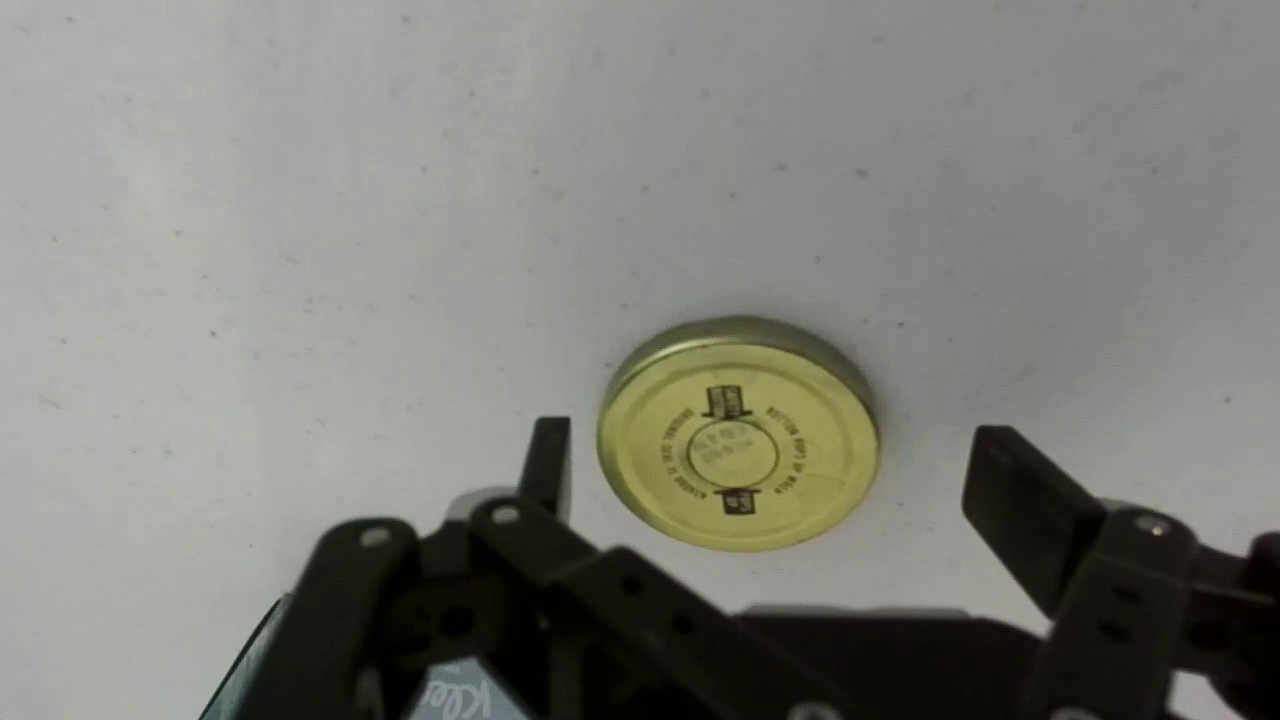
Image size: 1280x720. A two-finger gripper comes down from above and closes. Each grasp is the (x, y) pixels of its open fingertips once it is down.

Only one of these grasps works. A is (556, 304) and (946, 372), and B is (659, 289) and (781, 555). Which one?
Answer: B

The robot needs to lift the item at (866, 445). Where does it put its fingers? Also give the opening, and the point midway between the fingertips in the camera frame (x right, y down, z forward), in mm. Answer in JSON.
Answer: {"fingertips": [[557, 427], [922, 446]], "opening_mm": 89, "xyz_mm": [23, 18, 180]}

